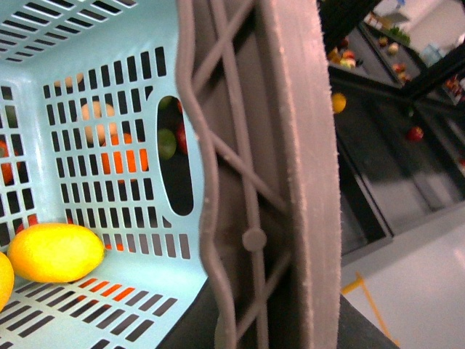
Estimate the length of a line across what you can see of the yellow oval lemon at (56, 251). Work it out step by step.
Actual span ≈ 5.5 cm
Edge pixels: (56, 222), (56, 283)
Apparent span = 283 − 222 = 61 px
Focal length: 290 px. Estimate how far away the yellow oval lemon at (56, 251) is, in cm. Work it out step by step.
Distance from the camera = focal length × actual span / apparent span = 290 × 5.5 / 61 = 26.1 cm
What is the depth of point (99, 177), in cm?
28.4
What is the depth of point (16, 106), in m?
0.284
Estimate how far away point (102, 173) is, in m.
0.281
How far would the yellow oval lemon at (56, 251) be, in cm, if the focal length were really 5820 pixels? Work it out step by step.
Distance from the camera = focal length × actual span / apparent span = 5820 × 5.5 / 61 = 524.8 cm
